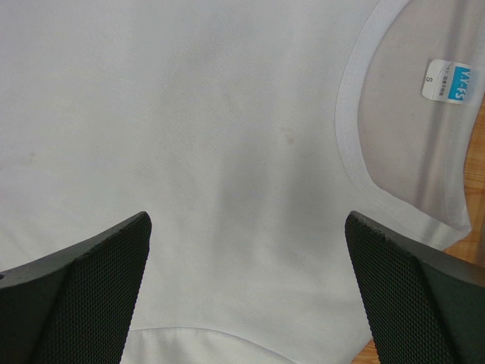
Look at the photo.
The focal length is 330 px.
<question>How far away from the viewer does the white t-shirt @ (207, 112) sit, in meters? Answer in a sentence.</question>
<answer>The estimated depth of the white t-shirt @ (207, 112) from the camera is 0.219 m.</answer>
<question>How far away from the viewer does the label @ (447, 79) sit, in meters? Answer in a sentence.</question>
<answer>The estimated depth of the label @ (447, 79) from the camera is 0.208 m.</answer>
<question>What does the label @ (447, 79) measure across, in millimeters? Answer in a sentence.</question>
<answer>From the image, the width of the label @ (447, 79) is estimated at 28 mm.</answer>
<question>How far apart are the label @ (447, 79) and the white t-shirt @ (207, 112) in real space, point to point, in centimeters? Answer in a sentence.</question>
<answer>A string stretched from the label @ (447, 79) to the white t-shirt @ (207, 112) would measure 15.8 cm.</answer>
